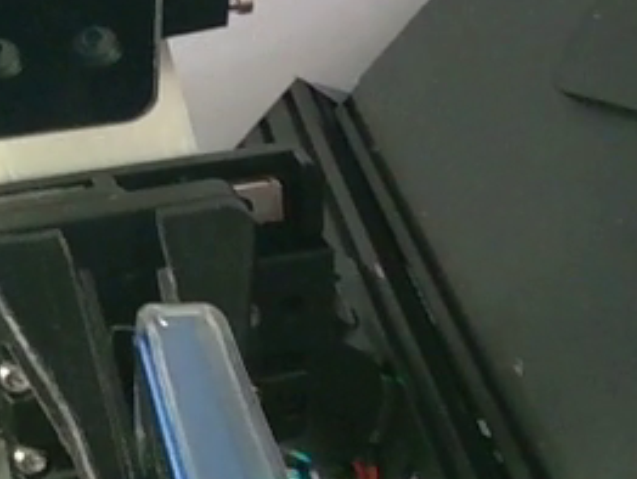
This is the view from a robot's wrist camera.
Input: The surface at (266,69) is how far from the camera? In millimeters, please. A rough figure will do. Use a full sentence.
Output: Along the camera's viewing axis, the surface at (266,69) is 728 mm out.
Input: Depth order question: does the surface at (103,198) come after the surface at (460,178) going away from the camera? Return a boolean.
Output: false
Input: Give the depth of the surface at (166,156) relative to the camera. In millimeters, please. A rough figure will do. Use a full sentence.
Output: The estimated depth of the surface at (166,156) from the camera is 219 mm.
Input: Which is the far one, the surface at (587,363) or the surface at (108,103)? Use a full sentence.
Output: Comparing how far the surface at (587,363) and the surface at (108,103) are from the camera, the farther is the surface at (587,363).
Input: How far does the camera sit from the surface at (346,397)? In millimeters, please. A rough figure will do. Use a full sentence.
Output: The camera sees the surface at (346,397) at a depth of 465 mm.
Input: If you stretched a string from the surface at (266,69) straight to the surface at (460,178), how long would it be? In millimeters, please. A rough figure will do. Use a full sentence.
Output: distance from the surface at (266,69) to the surface at (460,178) is roughly 240 mm
